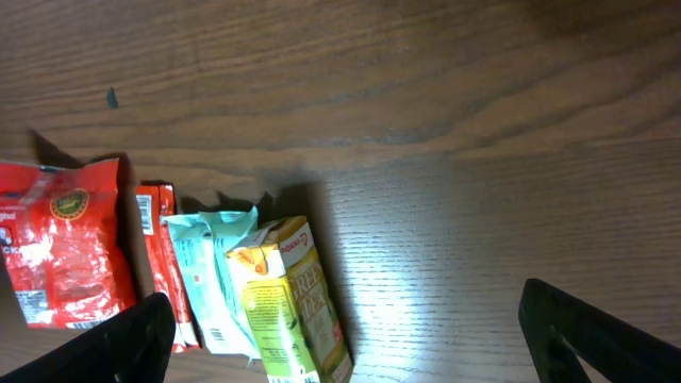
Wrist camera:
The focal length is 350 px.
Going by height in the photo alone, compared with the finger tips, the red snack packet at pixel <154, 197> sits higher.
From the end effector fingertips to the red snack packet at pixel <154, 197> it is 24.0 centimetres.
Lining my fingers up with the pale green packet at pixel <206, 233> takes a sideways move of 9.7 centimetres left.
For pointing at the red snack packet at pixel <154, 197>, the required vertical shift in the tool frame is down.
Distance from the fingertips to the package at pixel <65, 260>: 28.7 centimetres.
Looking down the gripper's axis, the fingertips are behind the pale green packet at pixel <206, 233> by 14.4 centimetres.
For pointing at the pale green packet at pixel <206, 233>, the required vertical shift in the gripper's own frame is down.
